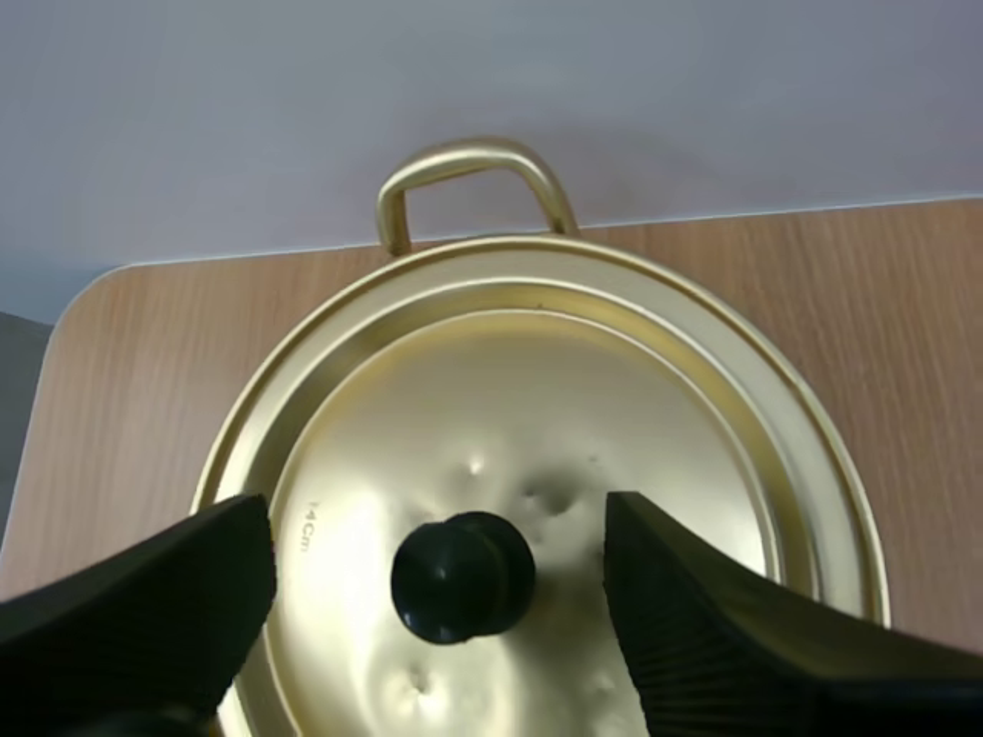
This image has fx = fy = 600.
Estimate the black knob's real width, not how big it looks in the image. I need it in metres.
0.02 metres.
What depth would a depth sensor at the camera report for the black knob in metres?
0.12 metres.
